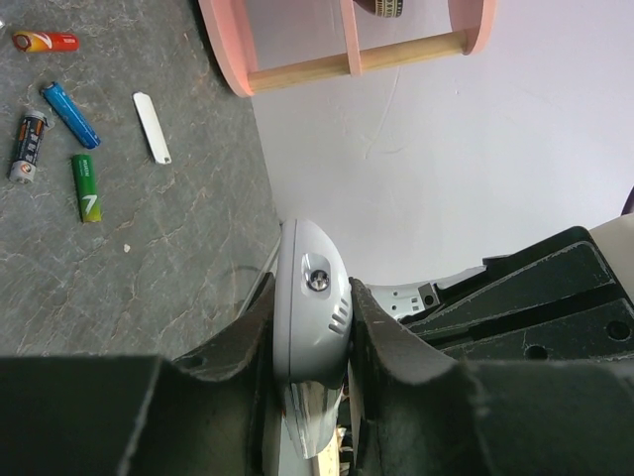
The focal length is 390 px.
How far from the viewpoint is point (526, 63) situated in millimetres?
663

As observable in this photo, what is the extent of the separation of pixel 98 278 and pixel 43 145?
0.283ft

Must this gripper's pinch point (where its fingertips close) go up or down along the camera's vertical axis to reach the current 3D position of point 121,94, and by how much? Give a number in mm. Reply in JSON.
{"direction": "up", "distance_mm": 134}

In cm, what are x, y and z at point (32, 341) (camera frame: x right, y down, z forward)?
(-15.0, 5.3, 19.8)

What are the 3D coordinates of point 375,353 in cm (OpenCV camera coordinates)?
(1.1, 2.4, 8.0)

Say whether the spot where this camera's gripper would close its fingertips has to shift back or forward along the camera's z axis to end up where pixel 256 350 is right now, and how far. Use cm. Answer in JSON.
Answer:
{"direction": "back", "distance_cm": 6.6}

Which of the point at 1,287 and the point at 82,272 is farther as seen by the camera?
the point at 82,272

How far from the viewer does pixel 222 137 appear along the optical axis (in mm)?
518

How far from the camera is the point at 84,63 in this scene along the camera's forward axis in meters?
0.267

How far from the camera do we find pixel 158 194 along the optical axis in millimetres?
337

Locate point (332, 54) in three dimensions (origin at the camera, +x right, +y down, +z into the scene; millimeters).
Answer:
(16, -324, 678)

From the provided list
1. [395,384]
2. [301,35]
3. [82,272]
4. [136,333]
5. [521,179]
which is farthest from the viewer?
[521,179]

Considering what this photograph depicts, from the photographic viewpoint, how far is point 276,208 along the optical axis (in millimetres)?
800

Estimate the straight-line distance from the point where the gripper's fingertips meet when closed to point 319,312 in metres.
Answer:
0.058

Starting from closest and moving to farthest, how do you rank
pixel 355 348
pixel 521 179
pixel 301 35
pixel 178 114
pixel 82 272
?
pixel 355 348
pixel 82 272
pixel 178 114
pixel 301 35
pixel 521 179

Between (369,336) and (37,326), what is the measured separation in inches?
7.73

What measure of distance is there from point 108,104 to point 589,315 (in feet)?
1.072

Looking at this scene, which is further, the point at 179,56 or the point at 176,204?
the point at 179,56

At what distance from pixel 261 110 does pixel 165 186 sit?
0.412m

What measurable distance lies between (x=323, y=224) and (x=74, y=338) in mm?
609

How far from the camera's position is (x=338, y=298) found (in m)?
0.095

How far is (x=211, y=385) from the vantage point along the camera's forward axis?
4.6 cm

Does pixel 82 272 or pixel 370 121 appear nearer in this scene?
pixel 82 272

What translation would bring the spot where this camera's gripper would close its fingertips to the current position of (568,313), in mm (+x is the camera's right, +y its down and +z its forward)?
(109, 13, 18)

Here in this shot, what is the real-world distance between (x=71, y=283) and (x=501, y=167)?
2.378ft

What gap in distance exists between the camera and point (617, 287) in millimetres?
163

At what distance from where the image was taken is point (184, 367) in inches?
2.80
